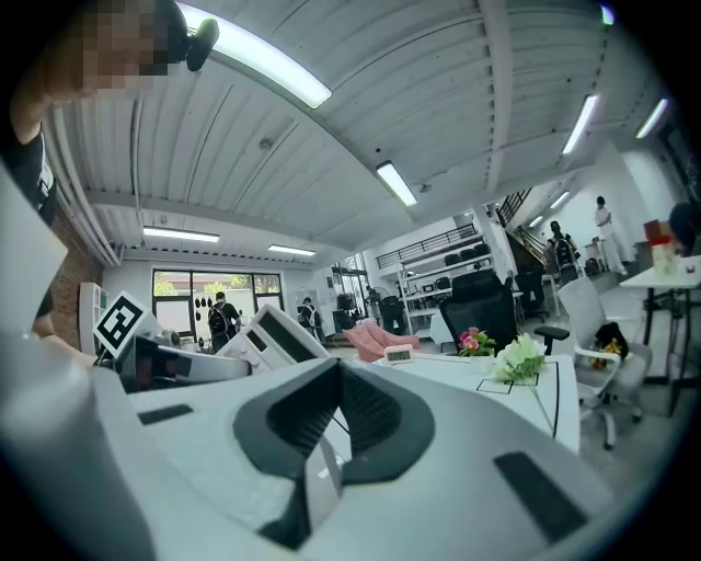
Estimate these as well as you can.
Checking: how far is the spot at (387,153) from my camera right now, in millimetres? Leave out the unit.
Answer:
1807
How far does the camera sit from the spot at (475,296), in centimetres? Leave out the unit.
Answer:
88.9
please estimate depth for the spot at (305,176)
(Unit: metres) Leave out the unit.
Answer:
1.978
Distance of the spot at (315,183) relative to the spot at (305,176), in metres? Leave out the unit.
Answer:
0.203
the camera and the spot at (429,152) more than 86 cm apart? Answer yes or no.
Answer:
yes
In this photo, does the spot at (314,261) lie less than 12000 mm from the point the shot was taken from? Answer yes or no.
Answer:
yes
